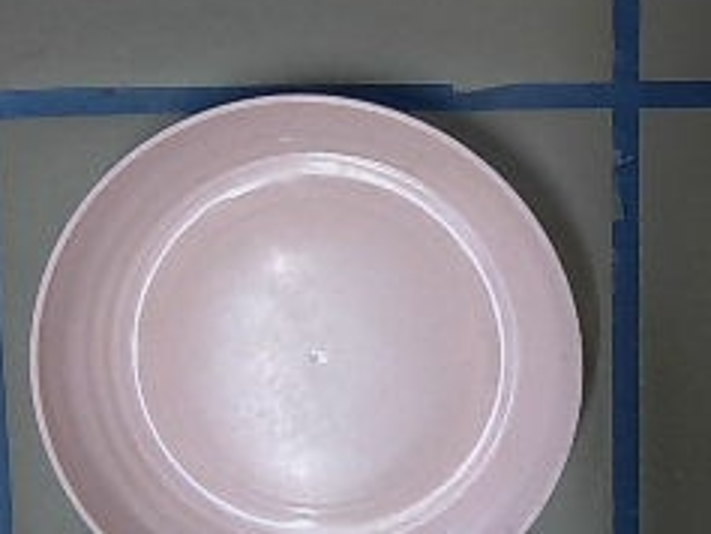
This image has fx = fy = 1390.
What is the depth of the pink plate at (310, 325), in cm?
52.4
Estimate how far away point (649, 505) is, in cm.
54.4
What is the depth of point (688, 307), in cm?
53.3
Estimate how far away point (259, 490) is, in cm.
54.0
